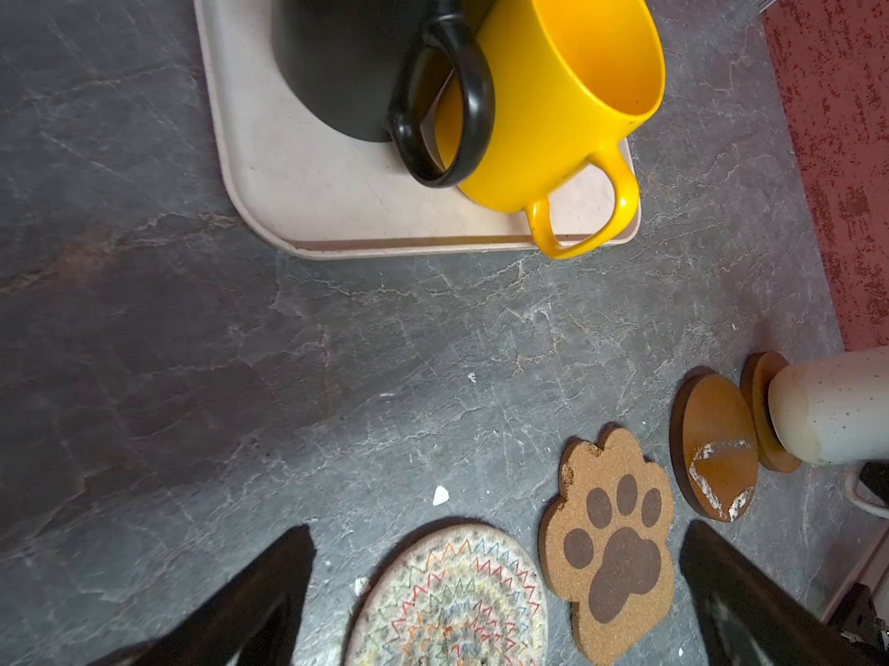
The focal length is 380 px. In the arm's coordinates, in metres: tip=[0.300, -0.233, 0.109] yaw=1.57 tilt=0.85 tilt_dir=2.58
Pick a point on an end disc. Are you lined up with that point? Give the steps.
End disc: pixel (754, 397)
Spot straight below the gripper: (383, 488)
Gap right in the picture ≈ 0.334 m
Gap up in the picture ≈ 0.046 m
Picture right, in the arm's axes = (cos(yaw), sin(yaw)) = (cos(1.57), sin(1.57)) = (0.001, 1.000)
Picture up, in the arm's axes = (-sin(yaw), cos(yaw)) = (-1.000, 0.001)
Move = gap right × picture right + gap up × picture up = 0.334 × (0.001, 1.000) + 0.046 × (-1.000, 0.001) = (-0.046, 0.334) m
New position = tip + move = (0.300, -0.233) + (-0.046, 0.334) = (0.254, 0.101) m
Distance to move = √((-0.046)² + 0.334²) = 0.337 m
Lined up (within 0.02 m)? 0.337 ≥ 0.02, so no
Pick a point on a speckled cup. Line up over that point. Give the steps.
Speckled cup: pixel (857, 404)
Spot straight below the gripper: (383, 488)
Gap right in the picture ≈ 0.334 m
Gap up in the picture ≈ 0.037 m
Picture right, in the arm's axes = (cos(yaw), sin(yaw)) = (cos(1.57), sin(1.57)) = (0.001, 1.000)
Picture up, in the arm's axes = (-sin(yaw), cos(yaw)) = (-1.000, 0.001)
Move = gap right × picture right + gap up × picture up = 0.334 × (0.001, 1.000) + 0.037 × (-1.000, 0.001) = (-0.037, 0.334) m
New position = tip + move = (0.300, -0.233) + (-0.037, 0.334) = (0.263, 0.101) m
Distance to move = √((-0.037)² + 0.334²) = 0.336 m
Lined up before moving (within 0.02 m)? 0.336 ≥ 0.02, so no
